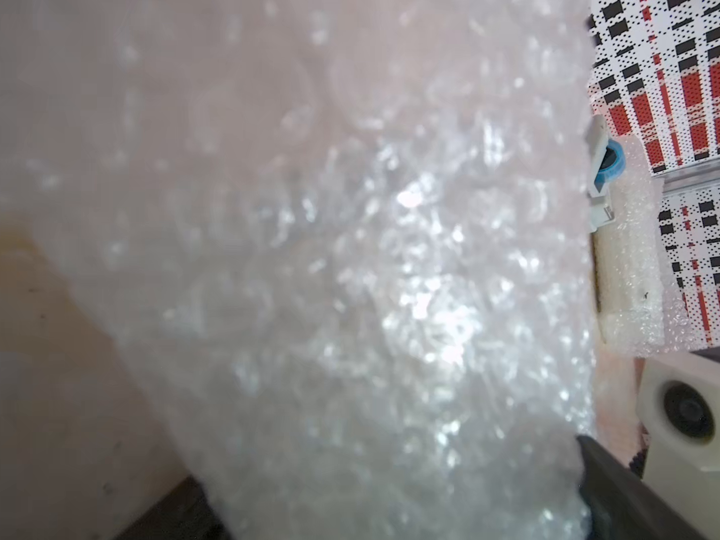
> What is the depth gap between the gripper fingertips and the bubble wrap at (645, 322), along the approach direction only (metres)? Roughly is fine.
0.26 metres
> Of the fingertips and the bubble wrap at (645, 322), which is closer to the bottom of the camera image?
the fingertips
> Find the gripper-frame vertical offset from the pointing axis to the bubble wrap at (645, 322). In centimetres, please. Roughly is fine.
15 centimetres down
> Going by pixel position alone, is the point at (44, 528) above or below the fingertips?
below
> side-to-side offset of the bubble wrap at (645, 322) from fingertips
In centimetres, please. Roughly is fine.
28 centimetres right
